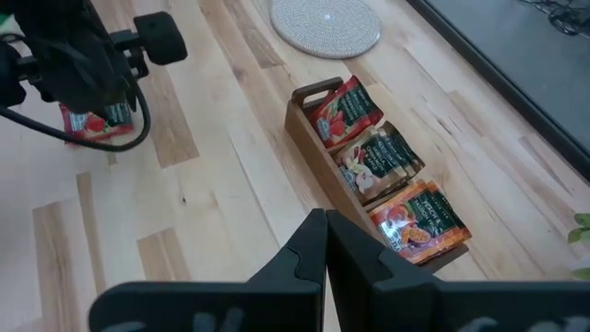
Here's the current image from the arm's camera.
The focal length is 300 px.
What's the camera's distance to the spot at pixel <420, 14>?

~23.1 inches

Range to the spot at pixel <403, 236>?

~11.7 inches

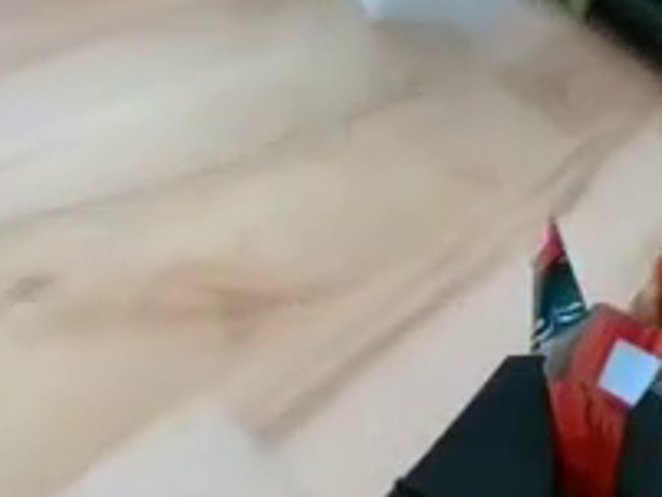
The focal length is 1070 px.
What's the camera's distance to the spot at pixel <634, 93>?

~18.3 inches

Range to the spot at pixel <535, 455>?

~3.1 inches

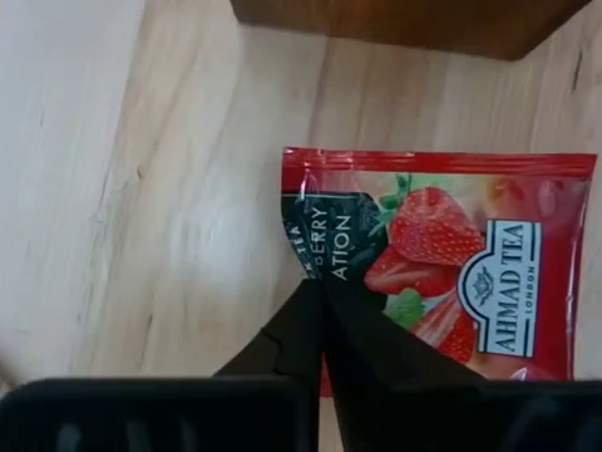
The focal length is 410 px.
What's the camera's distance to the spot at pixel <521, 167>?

~3.4 inches

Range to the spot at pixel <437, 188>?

~3.4 inches

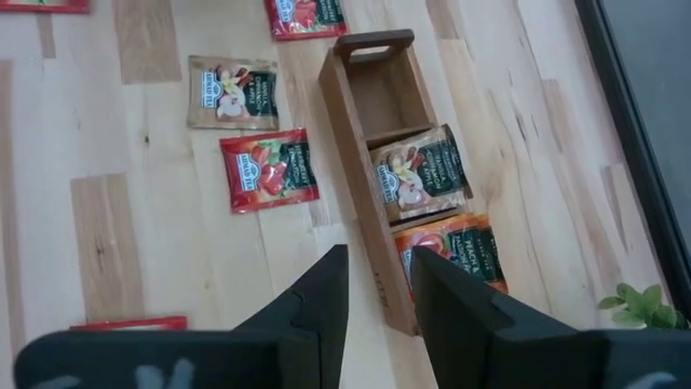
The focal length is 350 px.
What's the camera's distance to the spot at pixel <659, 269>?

~16.2 inches

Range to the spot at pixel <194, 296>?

~10.7 inches

